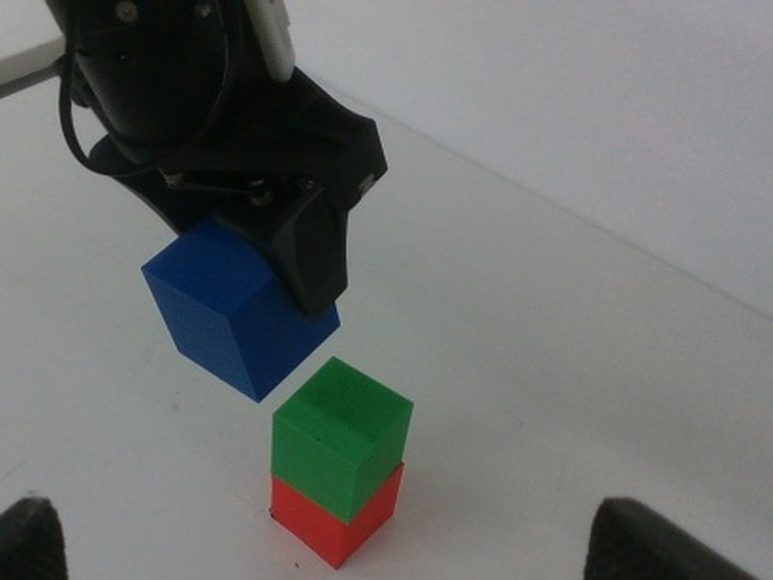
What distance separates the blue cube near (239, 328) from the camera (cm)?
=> around 29.8 cm
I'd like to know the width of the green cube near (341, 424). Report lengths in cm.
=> around 6.5 cm
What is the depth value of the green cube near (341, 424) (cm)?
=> around 41.2 cm
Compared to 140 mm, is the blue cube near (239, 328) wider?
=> no
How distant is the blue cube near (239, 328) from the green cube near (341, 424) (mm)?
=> around 131 mm
